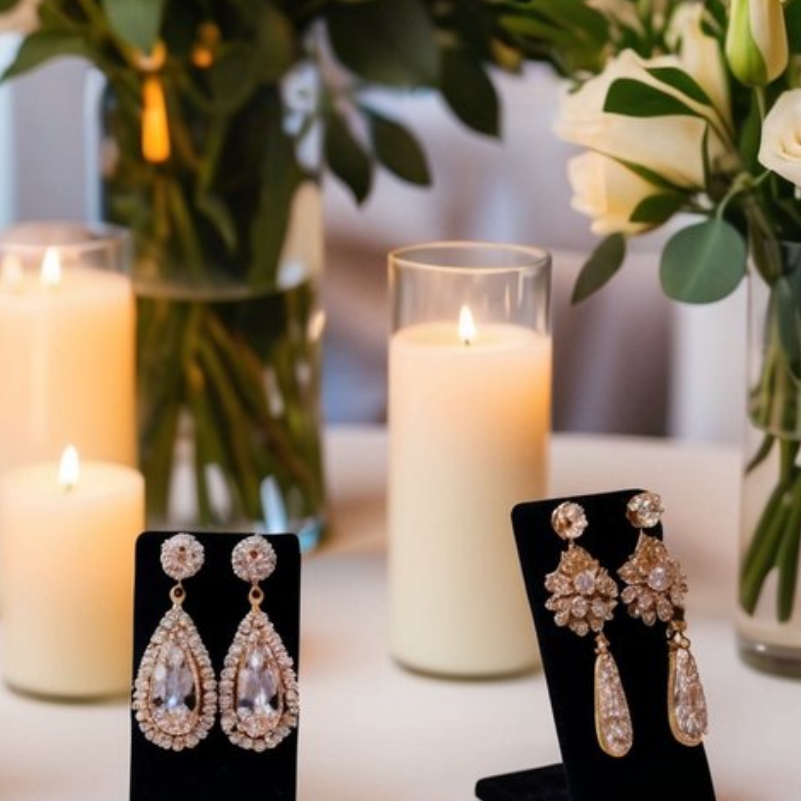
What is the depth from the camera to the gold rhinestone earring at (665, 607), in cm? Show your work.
Edge pixels: (628, 507), (703, 744)
Actual span parallel to the image plane ≈ 11.3 cm
Span in the image = √((703 − 628)² + (744 − 507)²) = 249 px
Focal length ≈ 2330 px
Distance = focal length × actual span ÷ span in the image = 2330 × 11.3 ÷ 249 = 105.7 cm
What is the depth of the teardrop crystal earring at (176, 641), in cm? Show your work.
Edge pixels: (174, 533), (174, 752)
Actual span parallel to the image plane ≈ 9.5 cm
Span in the image = 752 − 533 = 219 px
Distance = focal length × actual span ÷ span in the image = 2330 × 9.5 ÷ 219 = 101.1 cm
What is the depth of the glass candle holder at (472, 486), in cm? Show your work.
Edge pixels: (469, 243), (469, 680)
Actual span parallel to the image plane ≈ 23.8 cm
Span in the image = 680 − 243 = 437 px
Distance = focal length × actual span ÷ span in the image = 2330 × 23.8 ÷ 437 = 126.9 cm
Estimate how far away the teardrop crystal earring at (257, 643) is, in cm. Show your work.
Edge pixels: (258, 535), (258, 753)
Actual span parallel to the image plane ≈ 9.5 cm
Span in the image = 753 − 535 = 218 px
Distance = focal length × actual span ÷ span in the image = 2330 × 9.5 ÷ 218 = 101.5 cm
